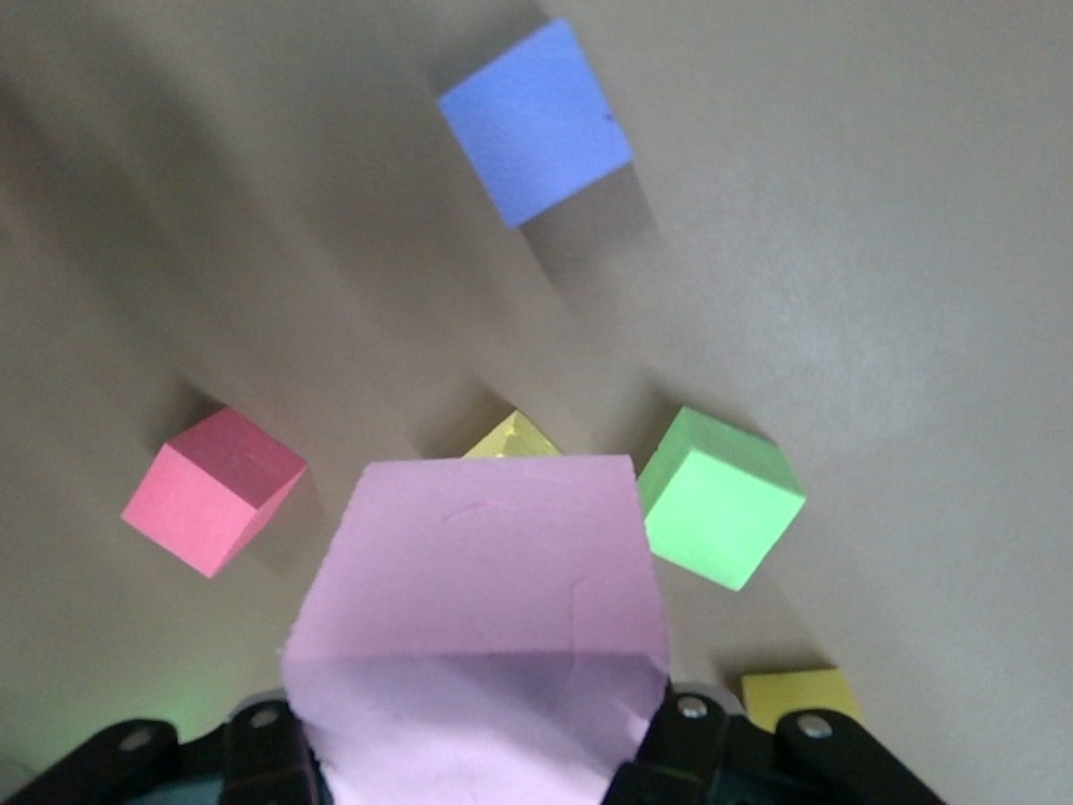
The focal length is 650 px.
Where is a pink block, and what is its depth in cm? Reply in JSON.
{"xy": [218, 482], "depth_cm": 34.0}
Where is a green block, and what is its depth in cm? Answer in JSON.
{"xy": [721, 490], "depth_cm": 30.2}
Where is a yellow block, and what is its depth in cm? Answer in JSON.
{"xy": [773, 695], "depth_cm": 38.7}
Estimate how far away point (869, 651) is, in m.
0.387
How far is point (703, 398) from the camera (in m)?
0.348
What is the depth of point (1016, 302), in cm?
31.0
